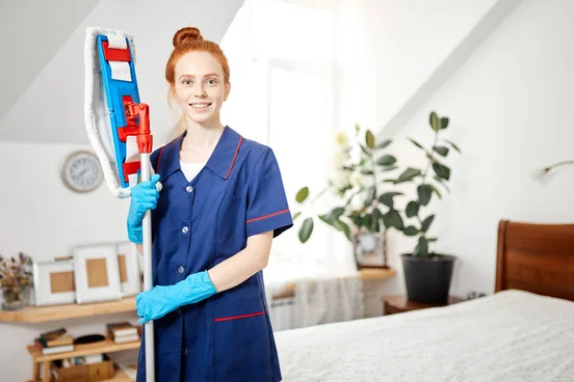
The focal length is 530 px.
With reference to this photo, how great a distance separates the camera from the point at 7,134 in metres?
2.51

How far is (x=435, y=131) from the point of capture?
291 cm

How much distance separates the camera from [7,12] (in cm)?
194

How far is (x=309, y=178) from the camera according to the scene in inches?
140

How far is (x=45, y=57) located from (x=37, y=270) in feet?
3.29

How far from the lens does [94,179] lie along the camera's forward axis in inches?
109

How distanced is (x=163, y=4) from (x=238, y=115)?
39.4 inches

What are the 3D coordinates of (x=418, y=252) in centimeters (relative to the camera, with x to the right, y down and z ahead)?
(71, 33, 287)

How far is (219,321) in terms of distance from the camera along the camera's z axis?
44.7 inches

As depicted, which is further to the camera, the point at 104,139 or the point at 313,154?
the point at 313,154

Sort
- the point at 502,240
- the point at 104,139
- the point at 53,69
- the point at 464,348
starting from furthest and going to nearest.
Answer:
1. the point at 502,240
2. the point at 53,69
3. the point at 464,348
4. the point at 104,139

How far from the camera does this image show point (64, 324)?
2.70 m

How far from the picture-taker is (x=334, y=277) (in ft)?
10.7

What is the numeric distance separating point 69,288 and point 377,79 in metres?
2.22

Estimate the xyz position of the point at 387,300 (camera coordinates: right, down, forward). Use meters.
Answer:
(0.57, 0.62, 3.03)

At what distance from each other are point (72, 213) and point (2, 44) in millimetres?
953

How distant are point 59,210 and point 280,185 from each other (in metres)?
1.88

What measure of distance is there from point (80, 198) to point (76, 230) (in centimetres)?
17

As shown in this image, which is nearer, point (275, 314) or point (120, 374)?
point (120, 374)

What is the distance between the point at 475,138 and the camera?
2961 millimetres

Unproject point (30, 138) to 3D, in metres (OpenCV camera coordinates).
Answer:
(-1.25, -0.26, 2.58)

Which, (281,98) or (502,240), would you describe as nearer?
(502,240)

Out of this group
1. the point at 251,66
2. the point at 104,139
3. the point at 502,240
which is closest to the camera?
the point at 104,139
